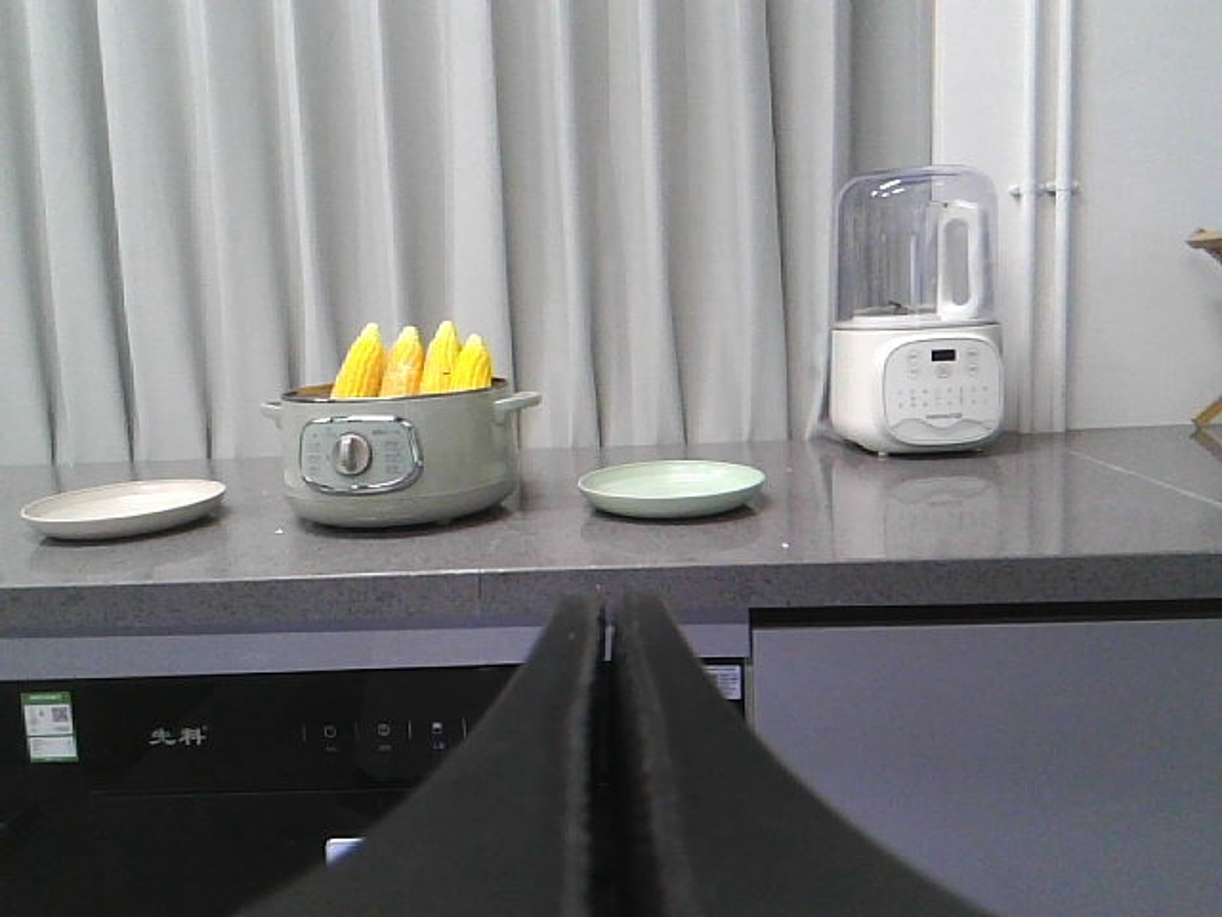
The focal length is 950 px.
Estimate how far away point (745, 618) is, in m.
0.808
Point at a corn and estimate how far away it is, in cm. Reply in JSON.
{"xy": [358, 381], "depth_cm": 104.8}
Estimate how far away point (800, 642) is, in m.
0.808
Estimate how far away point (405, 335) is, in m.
1.115
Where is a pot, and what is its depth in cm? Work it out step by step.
Pixel: (371, 463)
Opposite edges: (283, 458), (516, 450)
Apparent size = √((516 − 283)² + (458 − 450)²) = 233 px
Actual size ≈ 23.0 cm
Depth = focal length × actual size ÷ apparent size = 950 × 23.0 ÷ 233 = 93.8 cm
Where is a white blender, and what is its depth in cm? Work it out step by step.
Pixel: (913, 333)
Opposite edges: (915, 169), (915, 451)
Apparent size = 451 − 169 = 282 px
Actual size ≈ 35.6 cm
Depth = focal length × actual size ÷ apparent size = 950 × 35.6 ÷ 282 = 119.9 cm
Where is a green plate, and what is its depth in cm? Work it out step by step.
Pixel: (728, 488)
Opposite edges: (581, 490), (758, 490)
Apparent size = 758 − 581 = 177 px
Actual size ≈ 19.3 cm
Depth = focal length × actual size ÷ apparent size = 950 × 19.3 ÷ 177 = 103.6 cm
